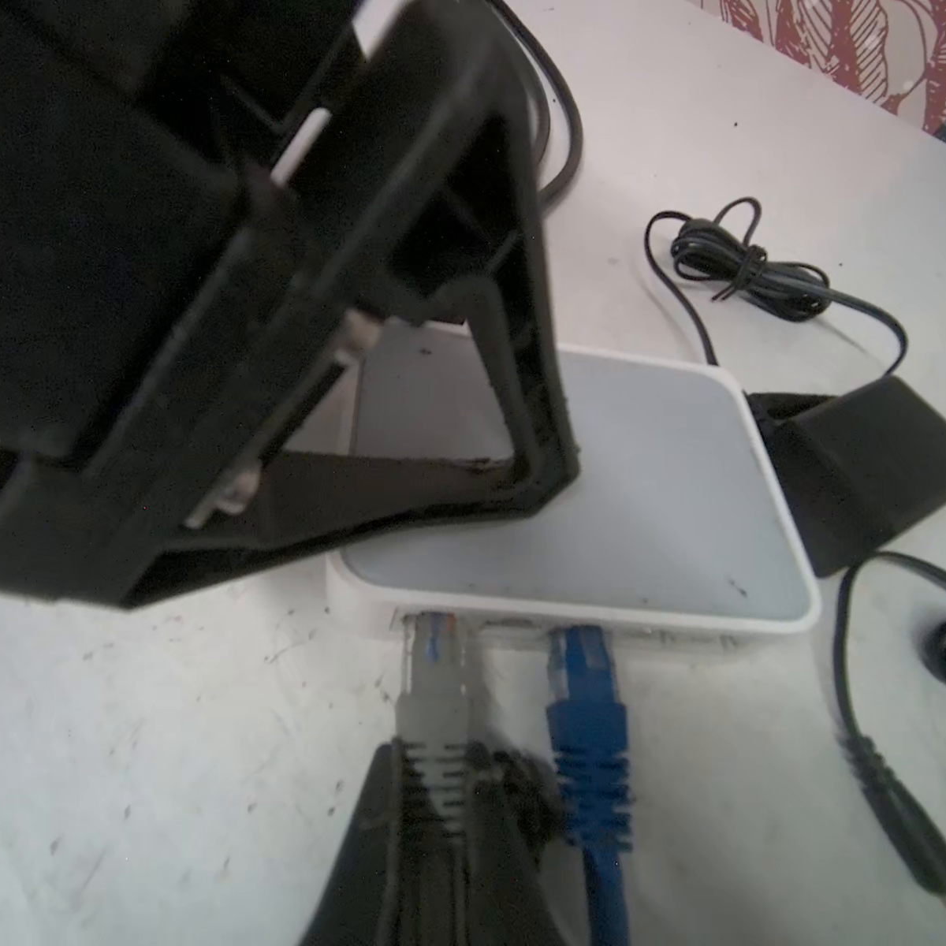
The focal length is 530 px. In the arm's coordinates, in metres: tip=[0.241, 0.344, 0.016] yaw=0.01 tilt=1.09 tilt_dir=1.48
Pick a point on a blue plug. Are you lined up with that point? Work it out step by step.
Blue plug: pixel (579, 680)
Where the gripper would land if lowered vertically: (425, 768)
Error right in the picture ~ 0.027 m
Error up in the picture ~ 0.013 m
Picture right, in the arm's axes = (cos(yaw), sin(yaw)) = (cos(0.01), sin(0.01)) = (1.000, 0.010)
Picture up, in the arm's axes = (-sin(yaw), cos(yaw)) = (-0.010, 1.000)
Move = error right * picture right + error up * picture up = 0.027 * (1.000, 0.010) + 0.013 * (-0.010, 1.000) = (0.027, 0.013) m
New position = tip + move = (0.241, 0.344) + (0.027, 0.013) = (0.268, 0.357) m
Length of the move = sqrt(0.027**2 + 0.013**2) = 0.030 m
Lined up (within 0.02 m)? 0.030 >= 0.02, so no
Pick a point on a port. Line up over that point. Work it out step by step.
Port: pixel (430, 625)
Where the gripper would land if lowered vertically: (425, 768)
Error right in the picture ~ -0.002 m
Error up in the picture ~ 0.020 m
Picture right, in the arm's axes = (cos(yaw), sin(yaw)) = (cos(0.01), sin(0.01)) = (1.000, 0.010)
Picture up, in the arm's axes = (-sin(yaw), cos(yaw)) = (-0.010, 1.000)
Move = error right * picture right + error up * picture up = -0.002 * (1.000, 0.010) + 0.020 * (-0.010, 1.000) = (-0.002, 0.020) m
New position = tip + move = (0.241, 0.344) + (-0.002, 0.020) = (0.239, 0.364) m
Length of the move = sqrt((-0.002)**2 + 0.020**2) = 0.02010 m
Already lined up (within 0.02 m)? 0.02010 >= 0.02, so no
